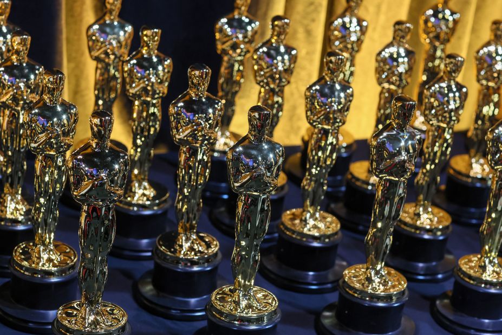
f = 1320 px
range the oscar statuette at [187, 244] to the black cylindrical base at [177, 289] (feet): 0.2
the round base top at [88, 324] depth (feet): 5.4
distance camera to the black cylindrical base at [177, 289] (feet): 6.0
viewer distance to the gold statuette at [251, 222] (feet): 5.5
depth to the oscar statuette at [187, 244] (feet): 6.0
camera depth of the surface at [85, 67] (feet): 7.9
